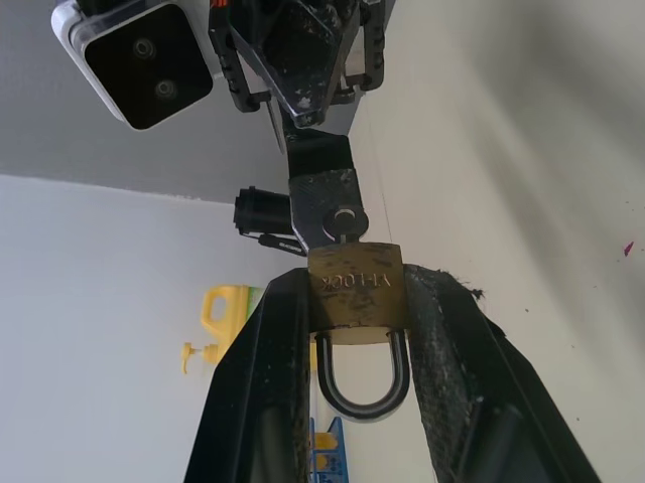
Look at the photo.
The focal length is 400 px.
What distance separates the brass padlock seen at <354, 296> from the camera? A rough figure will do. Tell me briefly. 4 inches or so.
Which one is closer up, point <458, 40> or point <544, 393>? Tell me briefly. Point <544, 393>, I think.
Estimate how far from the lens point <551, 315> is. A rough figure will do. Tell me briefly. About 8 inches from the camera.
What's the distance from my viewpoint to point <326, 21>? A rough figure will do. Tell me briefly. I'd estimate 4 inches.
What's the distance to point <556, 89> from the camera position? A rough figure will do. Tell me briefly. 9 inches, roughly.
